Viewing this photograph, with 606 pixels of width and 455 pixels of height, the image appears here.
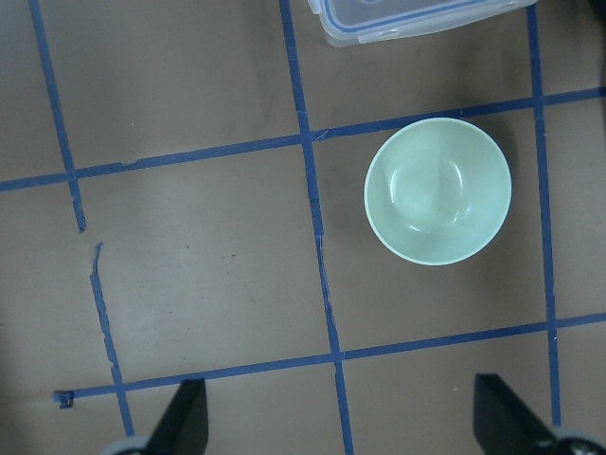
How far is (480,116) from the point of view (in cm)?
44.5

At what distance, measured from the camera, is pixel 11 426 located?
0.500 m

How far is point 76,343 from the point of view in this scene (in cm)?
48.3

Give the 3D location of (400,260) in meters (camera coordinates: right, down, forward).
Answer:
(0.101, 0.035, 0.470)

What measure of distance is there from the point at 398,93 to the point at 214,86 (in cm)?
18.4

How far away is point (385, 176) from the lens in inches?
17.44

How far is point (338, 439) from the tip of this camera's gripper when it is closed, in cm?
39.1

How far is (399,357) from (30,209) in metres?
0.424

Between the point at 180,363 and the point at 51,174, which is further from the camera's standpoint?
the point at 180,363

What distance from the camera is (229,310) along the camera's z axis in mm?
478

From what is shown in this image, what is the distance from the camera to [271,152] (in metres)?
0.450

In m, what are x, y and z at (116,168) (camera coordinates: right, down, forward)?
(-0.193, -0.061, 0.452)

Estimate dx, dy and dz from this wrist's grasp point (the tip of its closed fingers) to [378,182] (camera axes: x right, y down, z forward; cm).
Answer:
(6.0, -10.2, 27.4)

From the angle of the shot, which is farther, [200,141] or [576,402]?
[576,402]

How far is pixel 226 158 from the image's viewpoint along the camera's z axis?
451 millimetres

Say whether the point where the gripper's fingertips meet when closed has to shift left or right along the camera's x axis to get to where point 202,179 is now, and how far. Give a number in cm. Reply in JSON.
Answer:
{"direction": "left", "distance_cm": 11.8}

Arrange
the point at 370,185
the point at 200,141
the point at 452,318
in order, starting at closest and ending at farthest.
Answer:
the point at 370,185, the point at 200,141, the point at 452,318

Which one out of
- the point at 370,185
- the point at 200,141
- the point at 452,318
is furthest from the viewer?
the point at 452,318

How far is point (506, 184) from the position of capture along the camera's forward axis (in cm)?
40.2

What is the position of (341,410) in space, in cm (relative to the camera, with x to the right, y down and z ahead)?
(4.1, 20.7, 49.8)

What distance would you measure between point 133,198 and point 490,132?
0.374m

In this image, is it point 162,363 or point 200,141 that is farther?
point 162,363

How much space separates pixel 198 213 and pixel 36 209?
0.554 feet

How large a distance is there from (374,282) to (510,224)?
15.6cm

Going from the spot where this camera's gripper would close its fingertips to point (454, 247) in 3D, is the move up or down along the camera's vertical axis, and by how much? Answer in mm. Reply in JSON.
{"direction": "up", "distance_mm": 38}

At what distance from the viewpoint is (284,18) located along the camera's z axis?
0.429 m

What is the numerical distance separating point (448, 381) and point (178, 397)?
43.0cm
